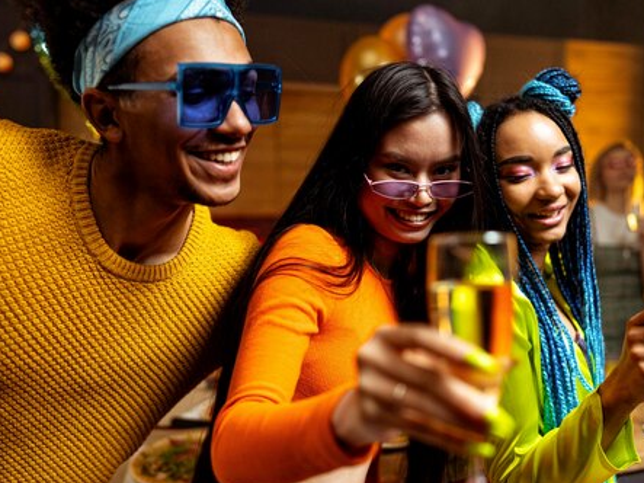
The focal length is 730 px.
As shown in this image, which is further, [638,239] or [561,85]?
[638,239]

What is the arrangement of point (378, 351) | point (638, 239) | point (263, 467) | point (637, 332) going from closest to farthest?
1. point (378, 351)
2. point (263, 467)
3. point (637, 332)
4. point (638, 239)

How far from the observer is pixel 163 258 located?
118 cm

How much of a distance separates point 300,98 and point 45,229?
3.68m

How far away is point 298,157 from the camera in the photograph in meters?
4.76

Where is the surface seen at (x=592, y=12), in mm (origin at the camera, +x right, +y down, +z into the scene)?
(2250, -1905, 6030)

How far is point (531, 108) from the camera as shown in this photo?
1.36 meters

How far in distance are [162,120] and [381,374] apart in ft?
1.72

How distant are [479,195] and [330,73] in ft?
12.3

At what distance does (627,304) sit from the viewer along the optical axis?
3224mm

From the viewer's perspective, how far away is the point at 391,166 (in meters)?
1.16

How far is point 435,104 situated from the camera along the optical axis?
45.9 inches

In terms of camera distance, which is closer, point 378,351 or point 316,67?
point 378,351

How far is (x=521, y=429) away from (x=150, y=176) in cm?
70

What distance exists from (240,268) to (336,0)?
4.52m

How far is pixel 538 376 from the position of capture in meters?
1.23

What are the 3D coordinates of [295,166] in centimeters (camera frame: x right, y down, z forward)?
(-17, -49, 478)

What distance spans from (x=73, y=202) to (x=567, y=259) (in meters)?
0.96

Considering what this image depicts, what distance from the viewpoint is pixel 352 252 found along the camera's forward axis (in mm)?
1161

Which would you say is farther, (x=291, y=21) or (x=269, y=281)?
(x=291, y=21)

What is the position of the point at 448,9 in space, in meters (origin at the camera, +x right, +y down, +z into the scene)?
(0.98, -1.80, 5.65)

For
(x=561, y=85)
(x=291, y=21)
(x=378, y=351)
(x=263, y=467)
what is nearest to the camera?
(x=378, y=351)

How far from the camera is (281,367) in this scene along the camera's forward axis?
34.3 inches
